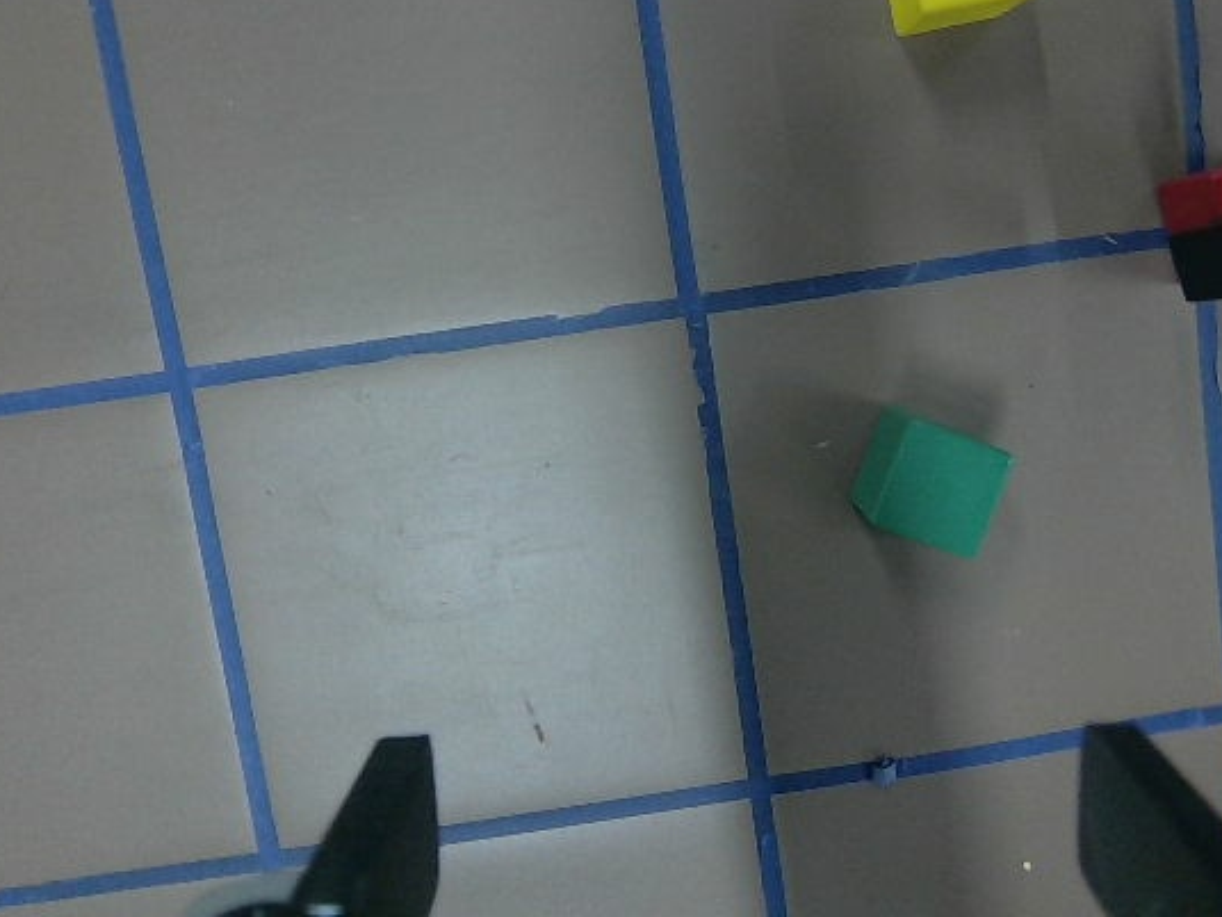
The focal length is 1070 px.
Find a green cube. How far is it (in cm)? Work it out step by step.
Pixel: (931, 482)
Endpoints: (868, 459), (995, 510)
Span in the image = sqrt((995 - 868)**2 + (510 - 459)**2) = 137 px
Physical span ~ 5.8 cm
Depth = focal length * physical span / span in the image = 1070 * 5.8 / 137 = 45.3 cm
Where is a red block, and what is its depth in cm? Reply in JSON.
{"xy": [1200, 199], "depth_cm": 45.8}
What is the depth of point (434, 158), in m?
0.47
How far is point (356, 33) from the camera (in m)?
0.46
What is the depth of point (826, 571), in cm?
50.8
